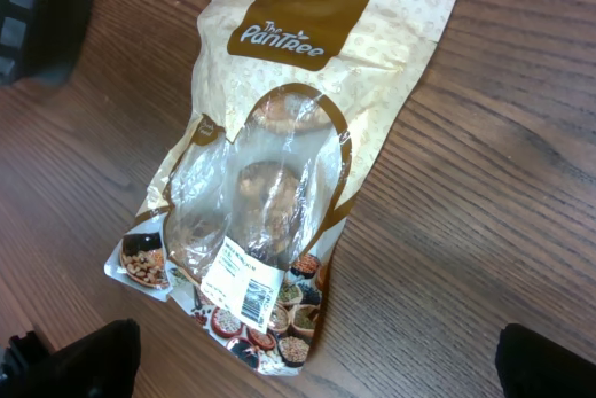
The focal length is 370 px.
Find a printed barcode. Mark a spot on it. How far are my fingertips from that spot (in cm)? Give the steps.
Where the fingertips would meet: at (320, 341), depth ≈ 9.5 cm
Printed barcode: at (257, 298), depth ≈ 20.3 cm
Ahead = object depth − fingertip depth = 20.3 − 9.5 = 10.8 cm
Right of the fingertips ≈ -3.5 cm
Down from the fingertips ≈ 1.6 cm
Straight-line distance = √(ahead² + right² + down²) = √(10.8² + (-3.5)² + 1.6²) = 11.5 cm
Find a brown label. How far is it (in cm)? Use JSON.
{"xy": [292, 32], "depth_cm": 20.5}
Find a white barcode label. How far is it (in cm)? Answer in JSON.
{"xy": [241, 282], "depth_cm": 20.6}
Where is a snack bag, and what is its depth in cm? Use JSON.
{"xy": [310, 67], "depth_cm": 18.9}
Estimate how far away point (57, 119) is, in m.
0.34
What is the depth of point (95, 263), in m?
0.32
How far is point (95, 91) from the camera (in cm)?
31.7
